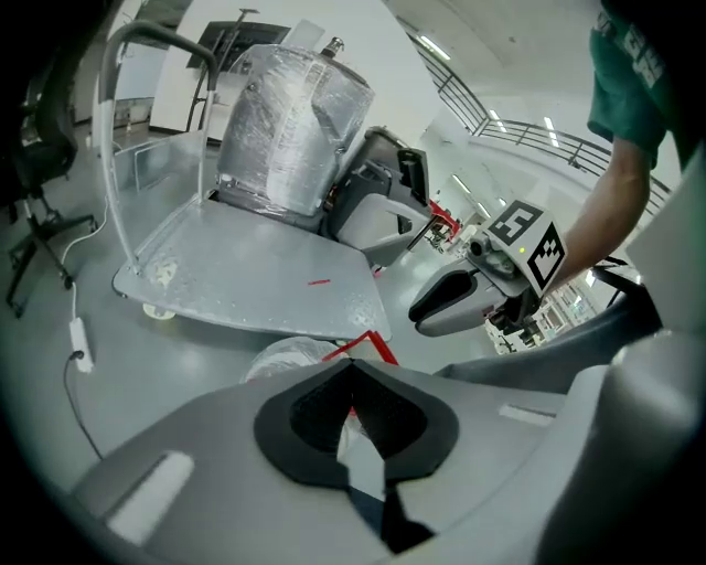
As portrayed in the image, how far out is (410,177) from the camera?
92.5 centimetres

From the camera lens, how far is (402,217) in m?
0.98

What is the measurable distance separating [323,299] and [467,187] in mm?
6693

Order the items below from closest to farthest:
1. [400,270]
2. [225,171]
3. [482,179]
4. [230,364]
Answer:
1. [230,364]
2. [225,171]
3. [400,270]
4. [482,179]

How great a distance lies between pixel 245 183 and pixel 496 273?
3.478 ft

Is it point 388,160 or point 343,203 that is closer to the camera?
point 343,203

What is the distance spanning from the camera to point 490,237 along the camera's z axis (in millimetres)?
149

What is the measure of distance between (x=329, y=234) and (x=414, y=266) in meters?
1.45

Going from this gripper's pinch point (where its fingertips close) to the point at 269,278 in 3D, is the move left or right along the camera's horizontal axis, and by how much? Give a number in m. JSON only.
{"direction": "left", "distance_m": 0.322}

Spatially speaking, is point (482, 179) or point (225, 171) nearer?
point (225, 171)

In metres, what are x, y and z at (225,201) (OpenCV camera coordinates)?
(-0.715, -0.448, 0.744)

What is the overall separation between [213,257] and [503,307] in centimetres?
76.1

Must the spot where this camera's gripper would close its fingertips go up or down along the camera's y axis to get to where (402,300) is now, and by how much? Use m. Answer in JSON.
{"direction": "down", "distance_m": 0.117}

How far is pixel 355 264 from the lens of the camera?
980mm

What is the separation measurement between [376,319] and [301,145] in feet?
2.99

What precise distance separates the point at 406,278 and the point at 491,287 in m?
1.69

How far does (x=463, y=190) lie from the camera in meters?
4.85

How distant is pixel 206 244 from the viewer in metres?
0.51

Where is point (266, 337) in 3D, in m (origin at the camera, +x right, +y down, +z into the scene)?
(-0.350, 0.224, 0.607)

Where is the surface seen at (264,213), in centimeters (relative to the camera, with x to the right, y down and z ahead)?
(-49.7, -37.8, 82.6)

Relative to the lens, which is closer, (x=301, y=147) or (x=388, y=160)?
(x=301, y=147)

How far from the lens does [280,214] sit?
0.86 m

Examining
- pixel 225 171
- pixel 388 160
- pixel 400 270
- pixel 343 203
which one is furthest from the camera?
pixel 400 270

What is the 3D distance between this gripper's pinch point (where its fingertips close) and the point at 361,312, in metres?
0.63

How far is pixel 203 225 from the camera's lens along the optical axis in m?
0.55

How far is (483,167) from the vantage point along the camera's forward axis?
3480mm

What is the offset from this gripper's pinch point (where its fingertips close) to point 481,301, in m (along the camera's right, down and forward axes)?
(0.119, -0.033, 0.031)
